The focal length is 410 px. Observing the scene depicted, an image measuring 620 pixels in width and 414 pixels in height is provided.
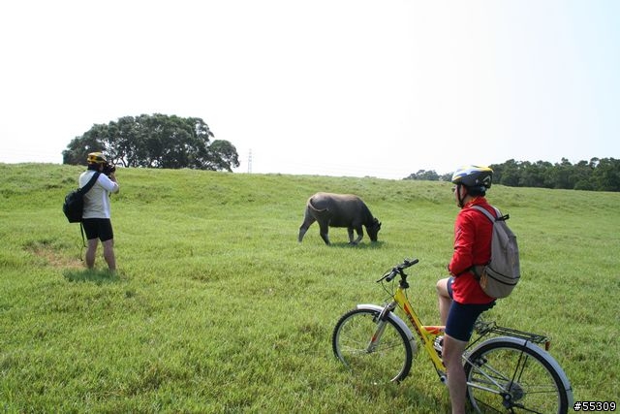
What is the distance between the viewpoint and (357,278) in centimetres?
953

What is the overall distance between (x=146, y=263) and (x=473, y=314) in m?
8.05

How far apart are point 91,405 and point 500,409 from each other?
167 inches

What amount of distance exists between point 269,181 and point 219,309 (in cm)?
2850

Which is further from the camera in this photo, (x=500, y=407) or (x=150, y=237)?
(x=150, y=237)

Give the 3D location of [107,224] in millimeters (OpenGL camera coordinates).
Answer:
(-4181, -359, -8430)

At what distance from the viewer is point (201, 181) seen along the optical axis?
1223 inches

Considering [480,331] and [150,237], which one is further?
[150,237]

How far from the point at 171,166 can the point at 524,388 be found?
2673 inches

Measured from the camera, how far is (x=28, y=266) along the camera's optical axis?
346 inches

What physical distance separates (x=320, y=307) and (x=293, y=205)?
69.9 feet

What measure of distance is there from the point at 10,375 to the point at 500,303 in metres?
7.89

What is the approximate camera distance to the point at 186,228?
1725 centimetres

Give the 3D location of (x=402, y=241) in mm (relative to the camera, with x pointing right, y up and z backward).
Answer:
(3769, -1421, -16672)

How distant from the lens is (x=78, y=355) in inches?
195

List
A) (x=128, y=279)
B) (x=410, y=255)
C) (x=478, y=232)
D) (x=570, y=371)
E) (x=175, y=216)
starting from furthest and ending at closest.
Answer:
1. (x=175, y=216)
2. (x=410, y=255)
3. (x=128, y=279)
4. (x=570, y=371)
5. (x=478, y=232)

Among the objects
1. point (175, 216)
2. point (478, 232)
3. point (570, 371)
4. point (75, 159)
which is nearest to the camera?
point (478, 232)

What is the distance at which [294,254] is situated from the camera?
39.8 feet

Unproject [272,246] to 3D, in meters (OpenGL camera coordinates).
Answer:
(-1.22, -1.30, -13.34)

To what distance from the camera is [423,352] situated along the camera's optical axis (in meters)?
5.68

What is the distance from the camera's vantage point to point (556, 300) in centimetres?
866

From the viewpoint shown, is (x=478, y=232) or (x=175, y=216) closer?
(x=478, y=232)

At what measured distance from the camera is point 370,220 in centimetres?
1622
